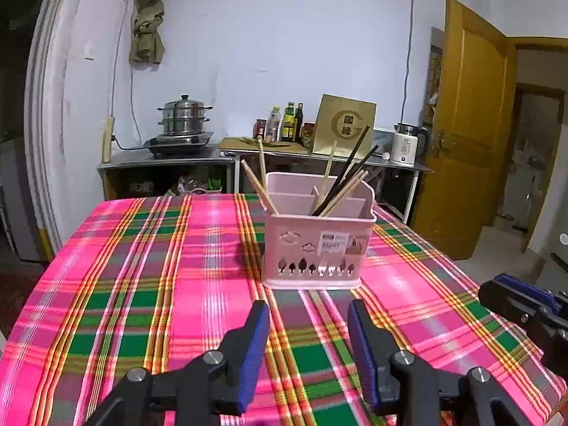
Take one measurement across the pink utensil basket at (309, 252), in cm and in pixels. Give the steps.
Physical size ≈ 13.9 cm
Opposite edges: (265, 230), (371, 233)
Size in pixels = √((371 − 265)² + (233 − 230)²) = 106 px
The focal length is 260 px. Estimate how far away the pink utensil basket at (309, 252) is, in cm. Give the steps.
Distance from the camera = focal length × physical size / size in pixels = 260 × 13.9 / 106 = 34.1 cm
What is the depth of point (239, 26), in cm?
120.0
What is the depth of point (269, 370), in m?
0.243
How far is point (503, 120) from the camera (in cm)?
145.0
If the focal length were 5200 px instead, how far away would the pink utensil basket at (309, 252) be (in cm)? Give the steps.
Distance from the camera = focal length × physical size / size in pixels = 5200 × 13.9 / 106 = 681.9 cm
